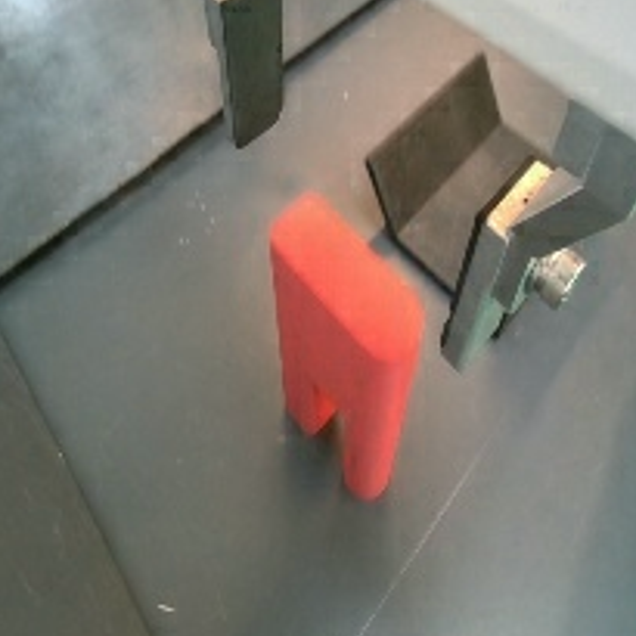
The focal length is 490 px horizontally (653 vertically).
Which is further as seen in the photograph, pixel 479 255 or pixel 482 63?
pixel 482 63

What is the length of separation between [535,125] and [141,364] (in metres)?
0.30

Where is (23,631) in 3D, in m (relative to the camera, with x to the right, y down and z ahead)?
(-0.108, 0.086, 0.176)

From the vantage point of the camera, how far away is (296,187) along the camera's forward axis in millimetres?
333

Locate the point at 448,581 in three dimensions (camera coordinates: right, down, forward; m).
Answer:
(0.060, 0.091, 0.223)

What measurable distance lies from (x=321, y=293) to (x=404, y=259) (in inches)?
5.82

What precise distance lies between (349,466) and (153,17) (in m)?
0.26

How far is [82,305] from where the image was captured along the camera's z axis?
0.956 feet

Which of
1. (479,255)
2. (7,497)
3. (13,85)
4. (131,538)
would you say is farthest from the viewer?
(13,85)

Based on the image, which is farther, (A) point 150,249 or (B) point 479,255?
(A) point 150,249

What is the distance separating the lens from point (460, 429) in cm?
25.6

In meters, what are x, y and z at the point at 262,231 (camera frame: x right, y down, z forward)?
(-0.036, -0.042, 0.316)

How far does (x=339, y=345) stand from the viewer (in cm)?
17.5

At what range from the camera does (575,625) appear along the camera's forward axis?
215 mm

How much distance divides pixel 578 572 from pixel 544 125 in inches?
9.61

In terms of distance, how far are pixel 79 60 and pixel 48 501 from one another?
0.685 ft

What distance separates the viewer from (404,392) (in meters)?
0.18

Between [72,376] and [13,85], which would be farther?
[13,85]

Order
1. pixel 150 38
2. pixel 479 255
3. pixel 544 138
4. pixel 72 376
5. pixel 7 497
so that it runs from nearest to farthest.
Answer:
pixel 479 255 → pixel 7 497 → pixel 72 376 → pixel 150 38 → pixel 544 138

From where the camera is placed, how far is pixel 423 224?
1.012 ft

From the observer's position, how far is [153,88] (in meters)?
0.33

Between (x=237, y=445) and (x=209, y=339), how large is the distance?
0.05 m

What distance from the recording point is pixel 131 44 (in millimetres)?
323
